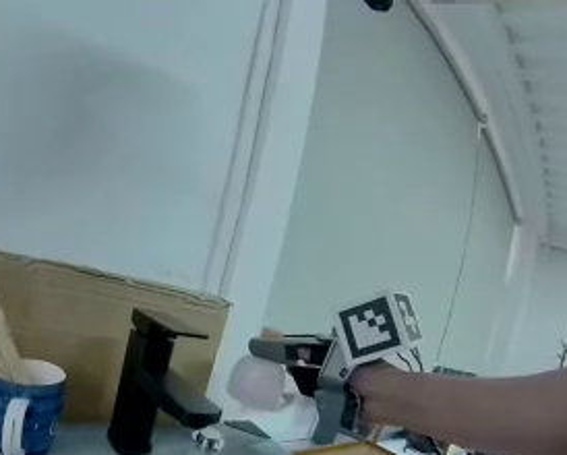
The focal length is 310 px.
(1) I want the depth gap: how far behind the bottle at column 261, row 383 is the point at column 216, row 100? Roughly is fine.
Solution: 156 mm
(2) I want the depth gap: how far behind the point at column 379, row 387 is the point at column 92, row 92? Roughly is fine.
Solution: 69 mm
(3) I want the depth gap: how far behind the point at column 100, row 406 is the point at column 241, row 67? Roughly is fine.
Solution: 253 mm
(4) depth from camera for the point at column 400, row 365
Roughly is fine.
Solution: 338 mm
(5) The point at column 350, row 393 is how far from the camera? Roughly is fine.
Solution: 324 mm
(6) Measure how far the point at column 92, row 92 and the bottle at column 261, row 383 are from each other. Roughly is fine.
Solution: 455 mm
